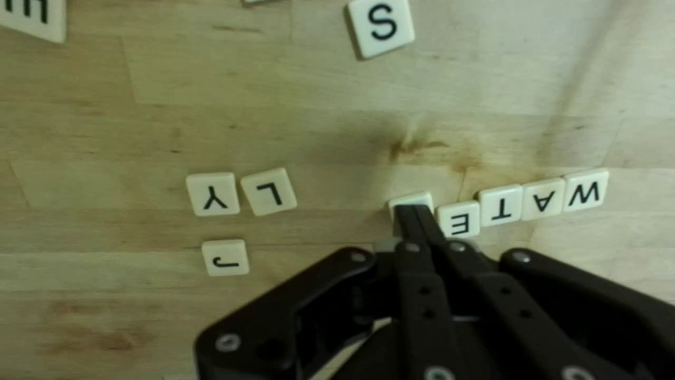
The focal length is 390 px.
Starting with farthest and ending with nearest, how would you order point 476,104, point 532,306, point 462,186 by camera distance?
point 462,186 → point 476,104 → point 532,306

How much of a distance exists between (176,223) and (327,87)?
0.089 metres

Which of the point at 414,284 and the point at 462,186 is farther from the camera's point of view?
the point at 462,186

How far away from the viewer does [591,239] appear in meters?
0.195

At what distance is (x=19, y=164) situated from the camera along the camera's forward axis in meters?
0.149

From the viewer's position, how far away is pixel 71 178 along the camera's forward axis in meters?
0.154

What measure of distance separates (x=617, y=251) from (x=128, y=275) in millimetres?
244

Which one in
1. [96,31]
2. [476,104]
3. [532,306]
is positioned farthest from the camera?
[476,104]

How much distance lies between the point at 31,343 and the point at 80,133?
0.134 m

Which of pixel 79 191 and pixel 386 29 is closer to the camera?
pixel 386 29

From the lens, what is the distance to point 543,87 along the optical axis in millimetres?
149

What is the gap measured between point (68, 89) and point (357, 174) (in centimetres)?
11.0

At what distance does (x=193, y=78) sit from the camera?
13.7cm

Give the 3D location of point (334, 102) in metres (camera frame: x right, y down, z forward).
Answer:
(-0.002, -0.033, 0.146)

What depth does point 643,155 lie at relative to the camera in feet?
0.557

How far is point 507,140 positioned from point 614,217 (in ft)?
0.253

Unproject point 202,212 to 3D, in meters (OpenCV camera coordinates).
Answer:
(-0.058, 0.009, 0.162)

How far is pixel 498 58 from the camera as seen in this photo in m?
0.141

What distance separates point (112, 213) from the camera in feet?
0.539

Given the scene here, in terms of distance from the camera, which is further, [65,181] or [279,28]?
[65,181]

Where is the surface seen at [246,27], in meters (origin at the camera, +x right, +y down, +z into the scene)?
(-0.031, -0.055, 0.129)

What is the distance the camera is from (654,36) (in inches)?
5.58

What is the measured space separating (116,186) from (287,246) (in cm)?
7.6
